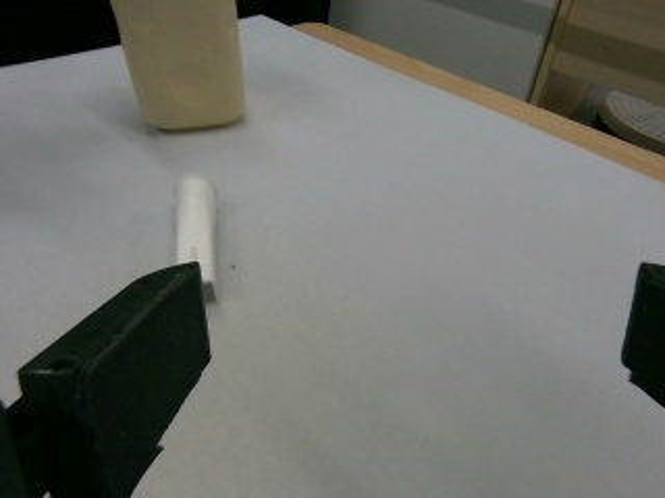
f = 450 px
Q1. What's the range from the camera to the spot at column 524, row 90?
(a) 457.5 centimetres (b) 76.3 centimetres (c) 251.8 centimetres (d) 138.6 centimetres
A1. (d)

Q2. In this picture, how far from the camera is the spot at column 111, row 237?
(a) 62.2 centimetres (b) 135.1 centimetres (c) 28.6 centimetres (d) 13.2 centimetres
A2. (c)

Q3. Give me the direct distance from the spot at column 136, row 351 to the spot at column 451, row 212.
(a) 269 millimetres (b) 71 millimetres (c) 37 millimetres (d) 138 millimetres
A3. (a)

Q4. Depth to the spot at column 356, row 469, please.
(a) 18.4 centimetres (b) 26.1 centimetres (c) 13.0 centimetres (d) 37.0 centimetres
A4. (a)

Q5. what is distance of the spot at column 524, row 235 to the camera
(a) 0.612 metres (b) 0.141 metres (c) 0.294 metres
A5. (c)

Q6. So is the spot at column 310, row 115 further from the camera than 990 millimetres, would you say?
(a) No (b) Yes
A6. (a)

